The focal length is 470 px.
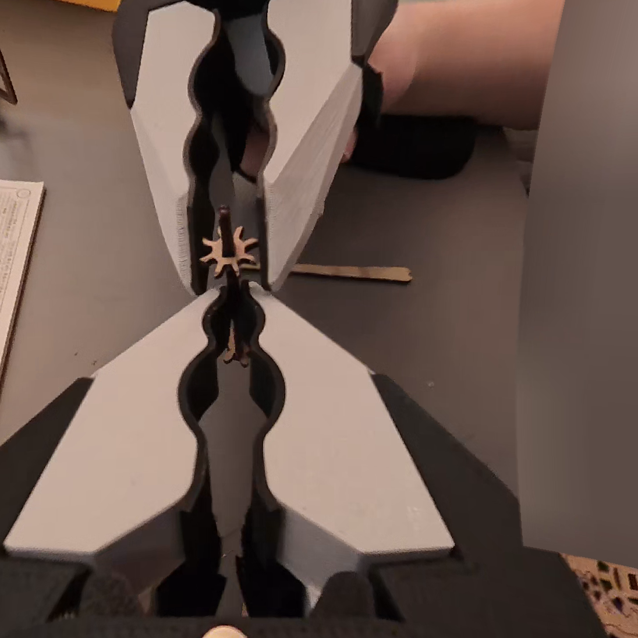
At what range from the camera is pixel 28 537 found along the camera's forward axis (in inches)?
2.33

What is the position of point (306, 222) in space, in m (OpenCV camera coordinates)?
(-0.005, -0.025, 0.124)

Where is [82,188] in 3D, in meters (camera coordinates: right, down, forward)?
(-0.124, -0.068, 0.226)

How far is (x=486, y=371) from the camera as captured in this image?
0.834 ft

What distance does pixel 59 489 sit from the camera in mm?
66

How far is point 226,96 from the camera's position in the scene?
0.165 meters

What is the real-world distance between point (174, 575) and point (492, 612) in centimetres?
13.2

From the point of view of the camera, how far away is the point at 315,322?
0.233 meters

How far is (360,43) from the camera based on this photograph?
13.4 cm

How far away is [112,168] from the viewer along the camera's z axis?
0.238 meters

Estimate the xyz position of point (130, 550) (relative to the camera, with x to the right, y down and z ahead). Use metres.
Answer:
(-0.027, 0.033, 0.061)

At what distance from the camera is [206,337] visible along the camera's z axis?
0.343 ft

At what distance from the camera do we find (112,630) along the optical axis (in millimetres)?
48
